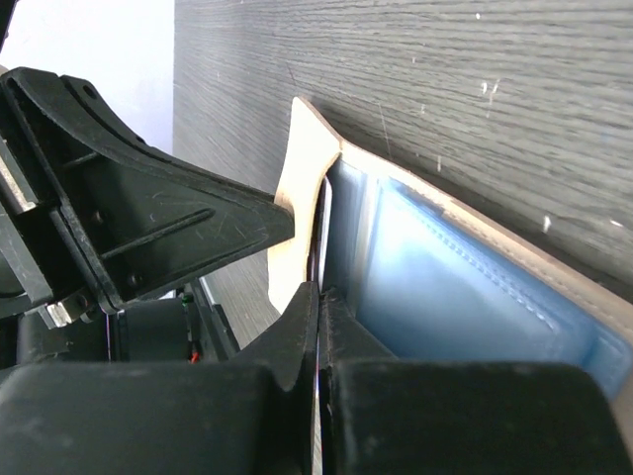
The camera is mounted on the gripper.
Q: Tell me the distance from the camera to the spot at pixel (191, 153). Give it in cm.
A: about 42.7 centimeters
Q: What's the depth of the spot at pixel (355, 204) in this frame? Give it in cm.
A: about 14.3 centimeters
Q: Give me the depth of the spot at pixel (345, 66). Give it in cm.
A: about 15.4 centimeters
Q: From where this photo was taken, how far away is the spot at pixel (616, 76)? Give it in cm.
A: about 7.2 centimeters
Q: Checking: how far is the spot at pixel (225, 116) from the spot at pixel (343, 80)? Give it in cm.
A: about 17.1 centimeters
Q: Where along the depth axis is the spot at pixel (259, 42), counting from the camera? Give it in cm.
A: about 23.3 centimeters
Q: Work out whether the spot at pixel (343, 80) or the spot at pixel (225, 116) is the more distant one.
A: the spot at pixel (225, 116)
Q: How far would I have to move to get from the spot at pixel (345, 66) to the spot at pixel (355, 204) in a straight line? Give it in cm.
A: about 5.1 centimeters
